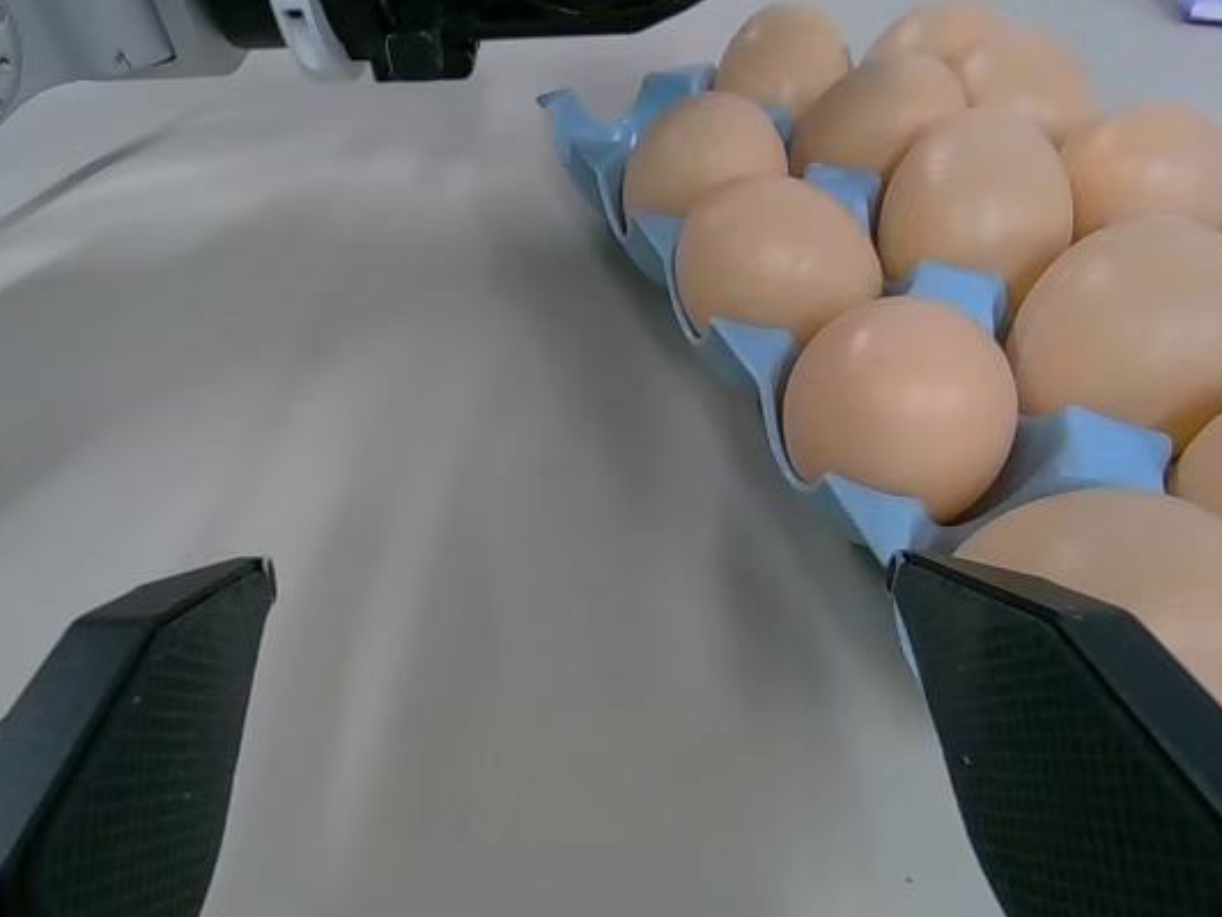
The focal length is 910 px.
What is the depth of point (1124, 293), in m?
0.162
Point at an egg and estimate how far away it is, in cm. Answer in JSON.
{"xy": [899, 398], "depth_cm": 15.4}
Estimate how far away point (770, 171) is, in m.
0.219
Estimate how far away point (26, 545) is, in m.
0.201
